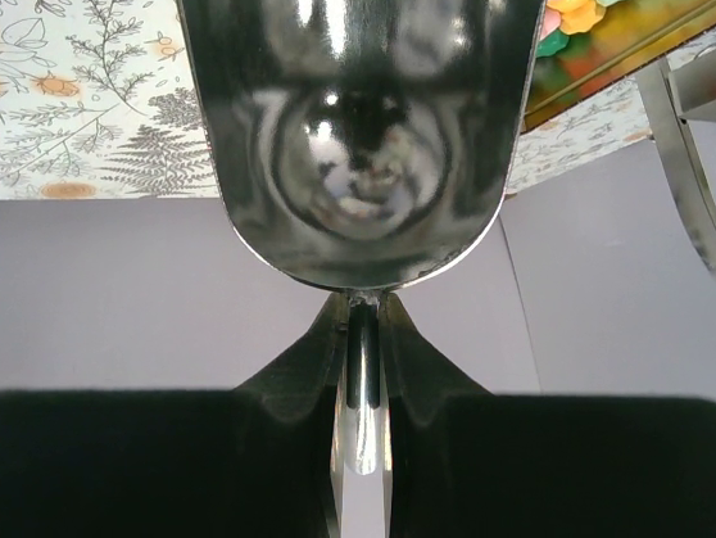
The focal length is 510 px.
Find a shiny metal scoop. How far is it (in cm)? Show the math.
Pixel: (361, 49)
Endpoints: (202, 105), (522, 105)
Size in pixels = 522 - 202 = 320 px
True size: about 6.3 cm
Distance = focal length * true size / size in pixels = 510 * 6.3 / 320 = 10.0 cm
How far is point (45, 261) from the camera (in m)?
0.459
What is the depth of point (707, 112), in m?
0.322
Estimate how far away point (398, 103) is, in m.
0.097
